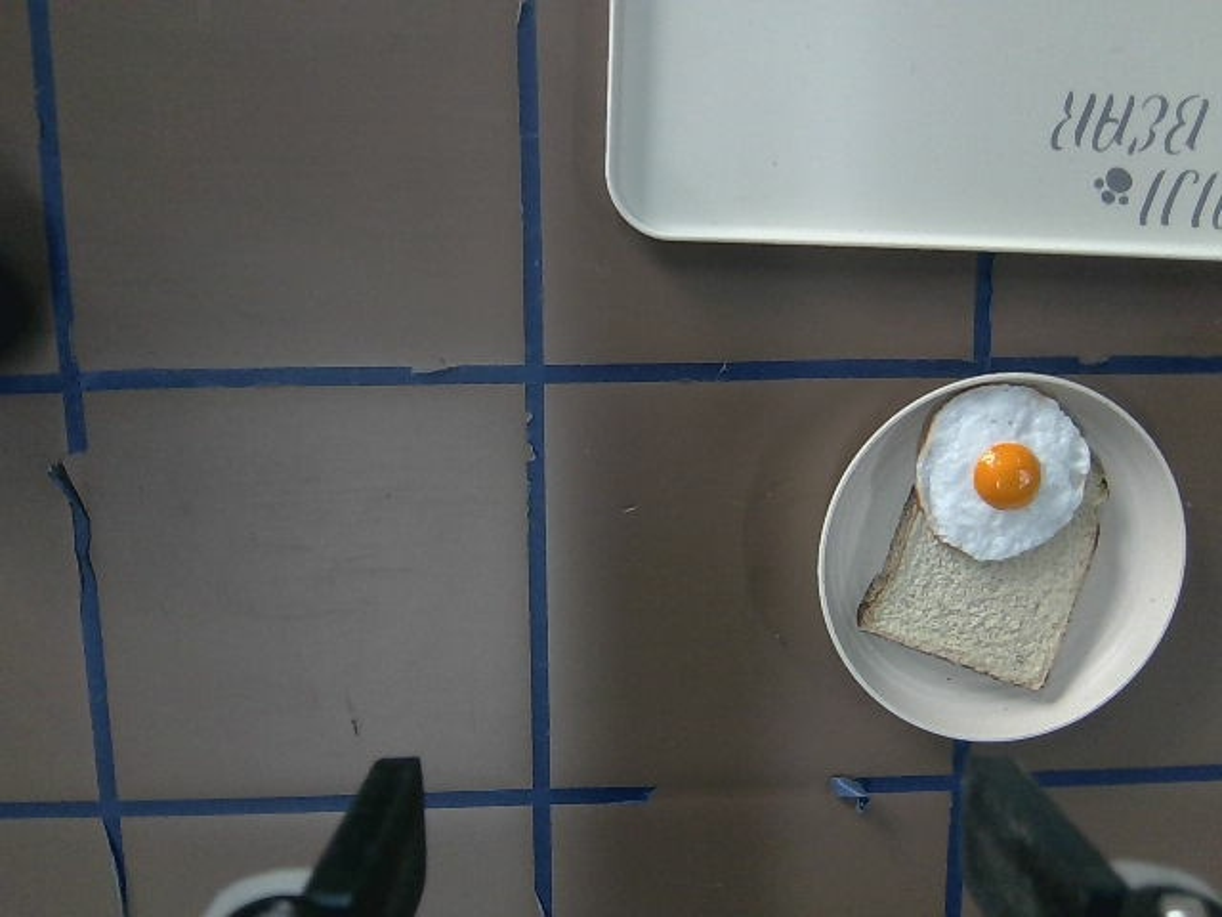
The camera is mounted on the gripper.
Question: camera frame is x right, y down, z forward. where is the orange yolk, in metres?
Answer: (0.197, 0.004, 0.447)

Question: Roughly where is the bread relative to the camera, in metres? Use x right, y down, z forward for the axes and give x, y, z.
Answer: (0.200, 0.083, 0.475)

